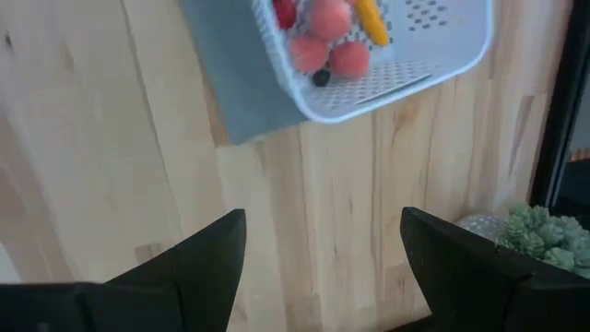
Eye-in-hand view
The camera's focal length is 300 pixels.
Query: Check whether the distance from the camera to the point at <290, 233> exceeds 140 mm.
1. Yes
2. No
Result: 1
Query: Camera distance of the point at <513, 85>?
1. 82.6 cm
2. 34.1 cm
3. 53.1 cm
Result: 2
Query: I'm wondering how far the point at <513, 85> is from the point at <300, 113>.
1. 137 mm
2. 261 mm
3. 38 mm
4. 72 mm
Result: 2
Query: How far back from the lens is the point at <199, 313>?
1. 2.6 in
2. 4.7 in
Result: 1
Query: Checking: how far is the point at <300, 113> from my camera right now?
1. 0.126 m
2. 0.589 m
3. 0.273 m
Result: 3
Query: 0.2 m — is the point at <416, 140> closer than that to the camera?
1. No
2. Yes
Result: 1
